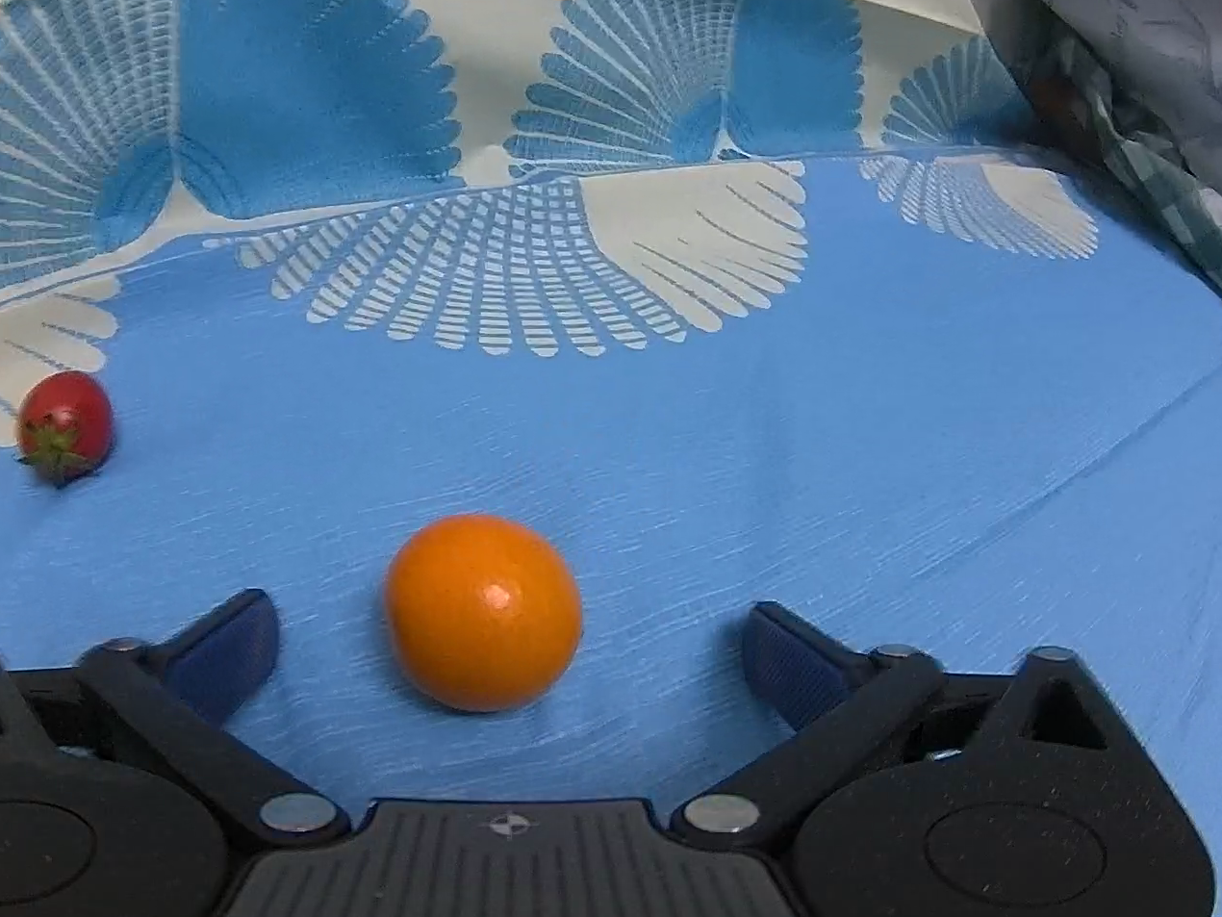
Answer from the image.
width (the orange near 483,605) (metres) = 0.036
greater camera distance (the blue fan-print cloth near 895,384, the orange near 483,605) = blue fan-print cloth
sensor-to-red tomato near 66,414 distance (metres) = 0.170
